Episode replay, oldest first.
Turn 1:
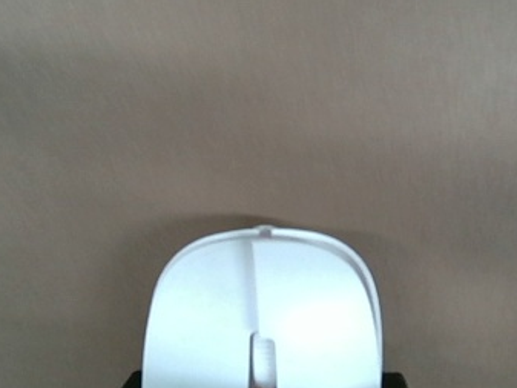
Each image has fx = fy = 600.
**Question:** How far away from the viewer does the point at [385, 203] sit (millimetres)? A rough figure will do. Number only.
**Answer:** 155

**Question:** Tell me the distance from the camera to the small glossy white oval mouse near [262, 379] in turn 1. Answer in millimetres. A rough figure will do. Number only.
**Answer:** 130

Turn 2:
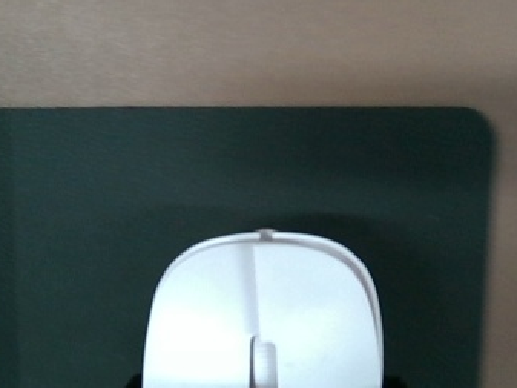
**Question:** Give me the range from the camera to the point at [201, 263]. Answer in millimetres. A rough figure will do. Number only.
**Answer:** 138

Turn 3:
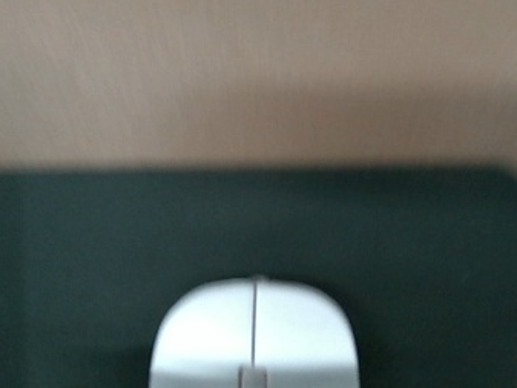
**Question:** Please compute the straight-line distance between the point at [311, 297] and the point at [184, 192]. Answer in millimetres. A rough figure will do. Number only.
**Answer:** 46

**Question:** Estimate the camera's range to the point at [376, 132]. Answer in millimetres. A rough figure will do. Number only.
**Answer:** 163

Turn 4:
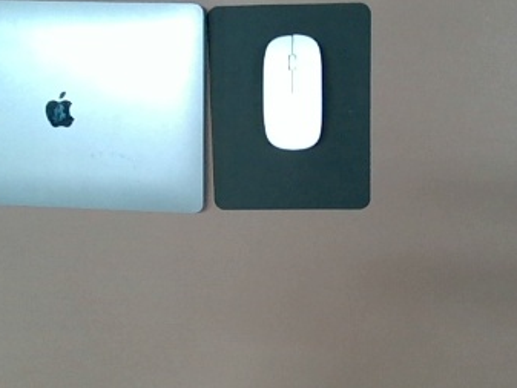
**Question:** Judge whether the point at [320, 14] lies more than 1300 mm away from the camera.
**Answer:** No

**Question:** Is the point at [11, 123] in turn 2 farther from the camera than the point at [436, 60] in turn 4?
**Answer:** No

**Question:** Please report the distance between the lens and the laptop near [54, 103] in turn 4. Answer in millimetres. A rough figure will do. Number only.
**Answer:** 635

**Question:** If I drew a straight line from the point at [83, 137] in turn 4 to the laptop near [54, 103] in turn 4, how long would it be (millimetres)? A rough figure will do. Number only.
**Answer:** 45

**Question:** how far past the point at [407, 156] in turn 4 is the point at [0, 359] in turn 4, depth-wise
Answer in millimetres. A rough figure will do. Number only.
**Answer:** 94

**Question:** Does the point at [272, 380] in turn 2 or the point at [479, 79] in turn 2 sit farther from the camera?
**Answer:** point at [479, 79] in turn 2

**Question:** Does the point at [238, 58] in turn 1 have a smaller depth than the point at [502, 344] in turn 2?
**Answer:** Yes

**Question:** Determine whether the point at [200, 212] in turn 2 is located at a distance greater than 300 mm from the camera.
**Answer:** No

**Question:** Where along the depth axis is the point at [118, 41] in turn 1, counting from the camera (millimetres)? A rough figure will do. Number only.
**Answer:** 150

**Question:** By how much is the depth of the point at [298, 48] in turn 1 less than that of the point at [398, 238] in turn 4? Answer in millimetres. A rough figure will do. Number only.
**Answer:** 472

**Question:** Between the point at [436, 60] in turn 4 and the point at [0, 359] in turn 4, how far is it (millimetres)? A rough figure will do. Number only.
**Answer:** 584

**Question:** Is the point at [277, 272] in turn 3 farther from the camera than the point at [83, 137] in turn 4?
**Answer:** No

